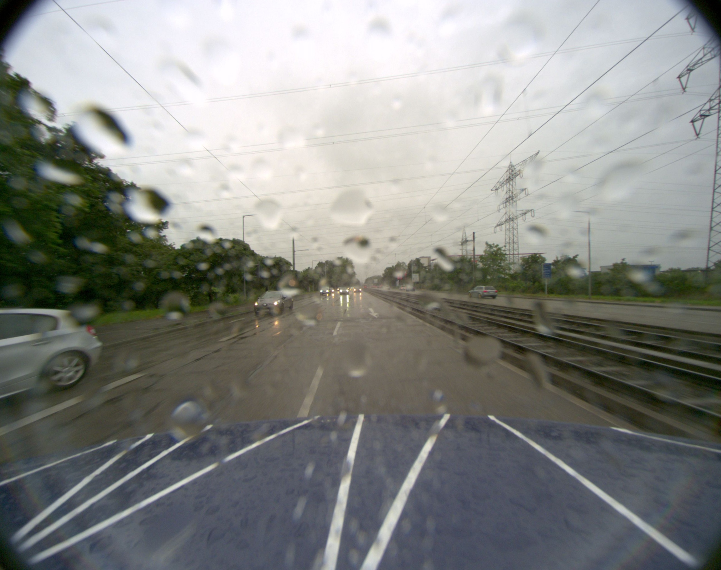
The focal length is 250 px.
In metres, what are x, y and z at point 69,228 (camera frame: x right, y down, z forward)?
(-16.34, -3.31, 14.12)

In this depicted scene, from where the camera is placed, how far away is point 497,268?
44.6m

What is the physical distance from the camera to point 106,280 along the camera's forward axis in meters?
14.1

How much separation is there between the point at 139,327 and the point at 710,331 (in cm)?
2153

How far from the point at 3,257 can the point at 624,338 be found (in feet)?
82.2

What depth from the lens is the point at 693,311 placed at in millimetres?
14563

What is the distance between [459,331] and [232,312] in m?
14.6

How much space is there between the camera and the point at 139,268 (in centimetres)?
1844

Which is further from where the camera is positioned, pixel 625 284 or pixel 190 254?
pixel 625 284

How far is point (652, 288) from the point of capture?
22331 millimetres

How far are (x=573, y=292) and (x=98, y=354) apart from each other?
38242 millimetres

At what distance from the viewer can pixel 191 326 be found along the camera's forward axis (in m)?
11.3

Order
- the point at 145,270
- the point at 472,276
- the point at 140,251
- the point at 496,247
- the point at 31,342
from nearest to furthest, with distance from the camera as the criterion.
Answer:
the point at 31,342 → the point at 145,270 → the point at 140,251 → the point at 496,247 → the point at 472,276

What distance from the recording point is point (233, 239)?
801 inches

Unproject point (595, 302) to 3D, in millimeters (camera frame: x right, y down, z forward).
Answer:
(19128, 1239, 20775)

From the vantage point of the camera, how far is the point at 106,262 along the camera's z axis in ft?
46.4

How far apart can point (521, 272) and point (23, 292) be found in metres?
45.9

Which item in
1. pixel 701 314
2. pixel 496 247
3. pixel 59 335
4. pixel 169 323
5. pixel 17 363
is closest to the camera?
pixel 17 363

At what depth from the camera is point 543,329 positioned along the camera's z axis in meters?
9.34

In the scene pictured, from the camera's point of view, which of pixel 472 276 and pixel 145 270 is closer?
pixel 145 270

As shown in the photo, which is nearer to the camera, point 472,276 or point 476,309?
point 476,309

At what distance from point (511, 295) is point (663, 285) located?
14.8 m

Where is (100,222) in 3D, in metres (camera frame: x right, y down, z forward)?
(-16.12, -4.02, 15.60)
